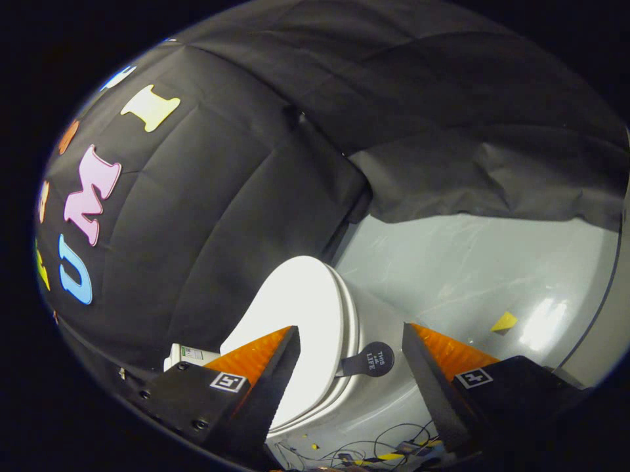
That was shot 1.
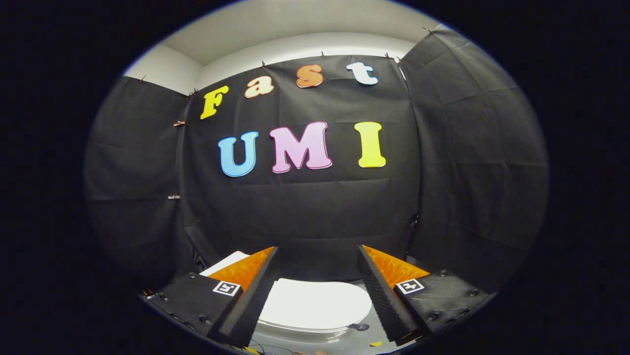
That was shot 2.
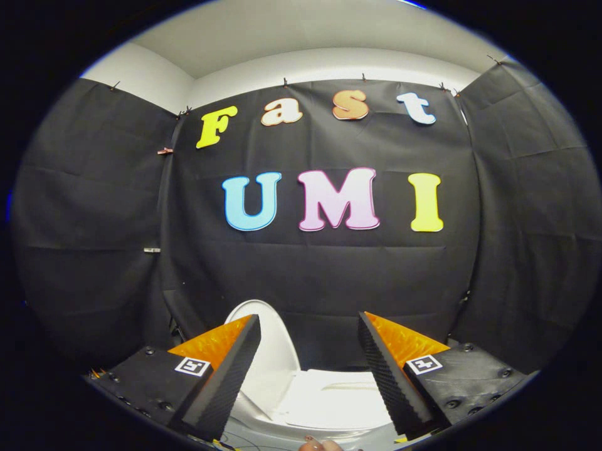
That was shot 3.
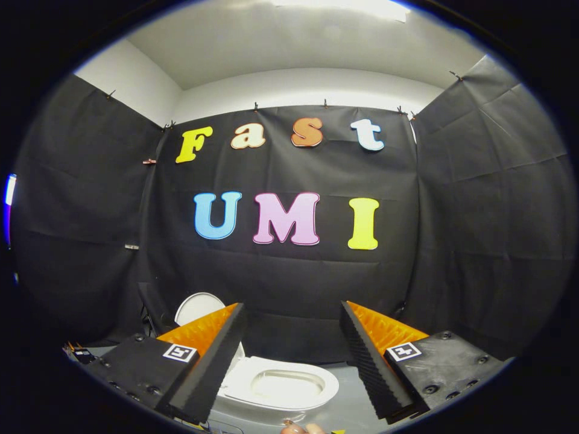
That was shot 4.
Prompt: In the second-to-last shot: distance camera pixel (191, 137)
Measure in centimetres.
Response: 113.1

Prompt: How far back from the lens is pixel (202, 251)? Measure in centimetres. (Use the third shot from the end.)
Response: 95.9

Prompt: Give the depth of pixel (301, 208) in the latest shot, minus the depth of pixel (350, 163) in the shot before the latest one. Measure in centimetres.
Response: 13.9

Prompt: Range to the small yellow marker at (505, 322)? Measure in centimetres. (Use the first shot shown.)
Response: 25.0

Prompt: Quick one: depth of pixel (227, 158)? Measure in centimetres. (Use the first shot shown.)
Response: 60.6

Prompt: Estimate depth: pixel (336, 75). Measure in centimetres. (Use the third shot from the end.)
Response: 86.8

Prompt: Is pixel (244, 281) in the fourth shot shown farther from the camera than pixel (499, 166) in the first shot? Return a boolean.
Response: True

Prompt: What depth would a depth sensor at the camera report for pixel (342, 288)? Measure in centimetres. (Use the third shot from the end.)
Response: 54.5

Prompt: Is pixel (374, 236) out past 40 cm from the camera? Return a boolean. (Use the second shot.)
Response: True

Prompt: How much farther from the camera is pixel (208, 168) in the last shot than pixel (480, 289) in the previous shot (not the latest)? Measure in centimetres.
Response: 51.3

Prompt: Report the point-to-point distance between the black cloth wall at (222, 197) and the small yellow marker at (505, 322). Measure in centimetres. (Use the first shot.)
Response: 82.0

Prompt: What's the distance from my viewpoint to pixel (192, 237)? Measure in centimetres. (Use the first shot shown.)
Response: 62.4

